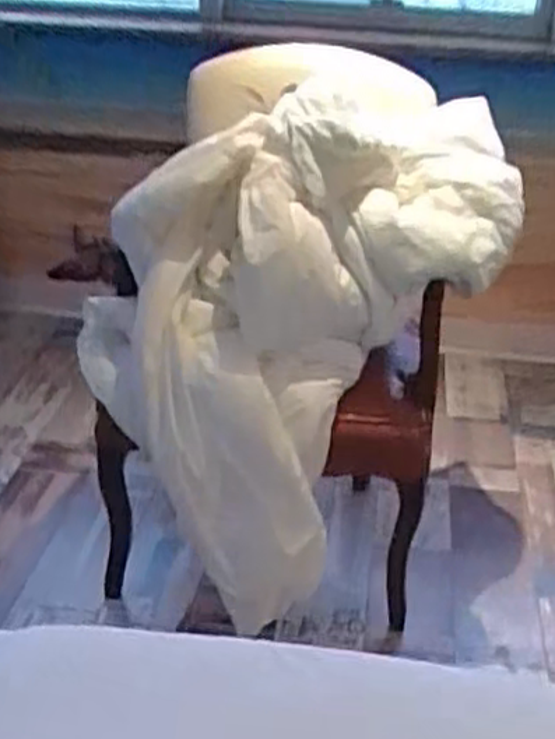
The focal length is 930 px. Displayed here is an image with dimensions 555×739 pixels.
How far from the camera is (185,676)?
3.179ft

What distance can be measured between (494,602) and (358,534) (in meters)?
0.308

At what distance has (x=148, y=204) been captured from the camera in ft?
4.857

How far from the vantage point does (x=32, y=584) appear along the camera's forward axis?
183.3 cm

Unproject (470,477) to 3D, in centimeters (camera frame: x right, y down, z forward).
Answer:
(45.9, 25.6, 219.1)

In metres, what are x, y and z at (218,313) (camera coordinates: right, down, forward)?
(-0.096, -0.091, 1.542)

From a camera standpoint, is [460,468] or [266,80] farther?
[460,468]

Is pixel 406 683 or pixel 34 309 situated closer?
pixel 406 683

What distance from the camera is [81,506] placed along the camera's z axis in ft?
6.797

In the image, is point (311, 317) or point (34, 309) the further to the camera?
point (34, 309)

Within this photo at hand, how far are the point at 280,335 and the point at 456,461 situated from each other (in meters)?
0.902

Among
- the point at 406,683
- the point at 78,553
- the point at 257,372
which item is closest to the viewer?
the point at 406,683

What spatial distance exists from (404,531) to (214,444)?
1.190 ft

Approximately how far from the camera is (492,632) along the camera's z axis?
1713mm

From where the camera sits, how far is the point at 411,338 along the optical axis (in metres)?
1.572

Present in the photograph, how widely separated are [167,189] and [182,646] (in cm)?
75.9

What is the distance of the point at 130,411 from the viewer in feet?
5.026

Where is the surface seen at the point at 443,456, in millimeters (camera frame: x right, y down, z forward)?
(409, 213, 2271)

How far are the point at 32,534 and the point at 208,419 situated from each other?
79.2 cm

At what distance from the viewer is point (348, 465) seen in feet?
4.937

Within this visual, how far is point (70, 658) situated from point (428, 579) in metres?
1.083

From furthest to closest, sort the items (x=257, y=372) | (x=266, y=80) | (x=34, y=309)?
(x=34, y=309) > (x=266, y=80) > (x=257, y=372)

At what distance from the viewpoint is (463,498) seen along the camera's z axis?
2.129m
